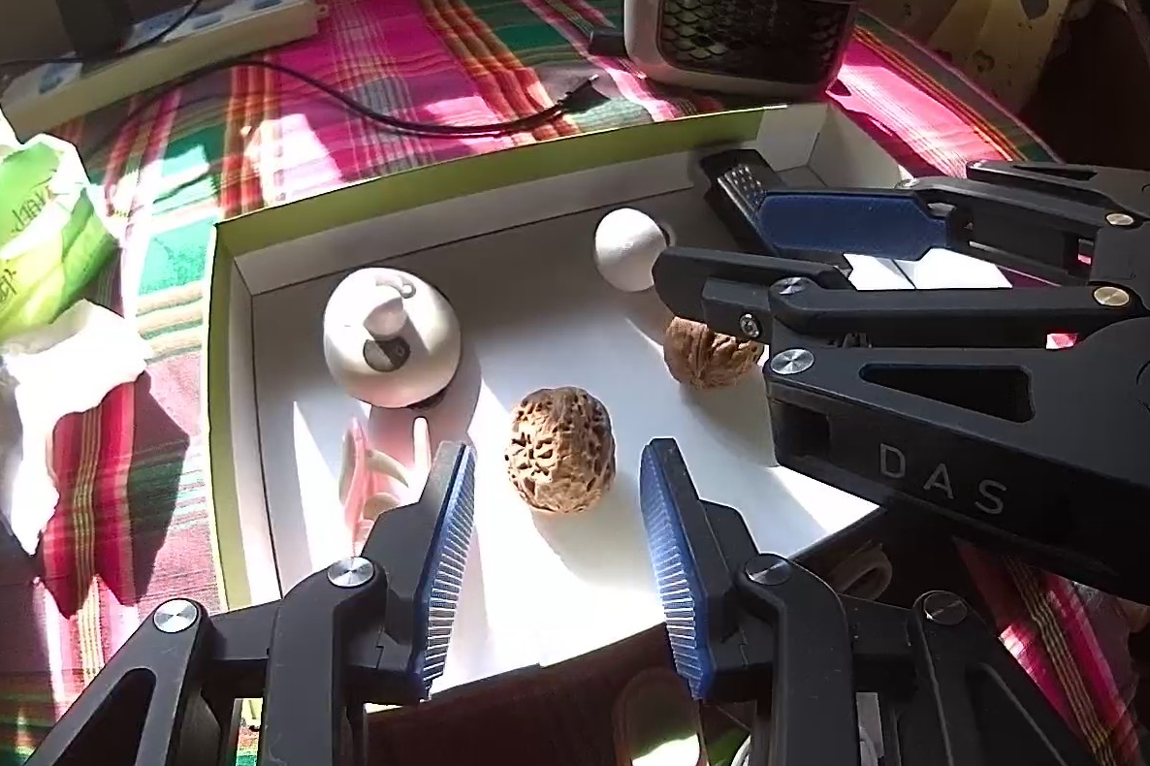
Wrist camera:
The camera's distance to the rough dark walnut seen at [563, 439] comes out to 5.2 inches.
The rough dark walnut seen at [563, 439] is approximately 1.0 inches in width.
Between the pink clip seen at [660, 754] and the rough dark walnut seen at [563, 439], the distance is 2.9 inches.
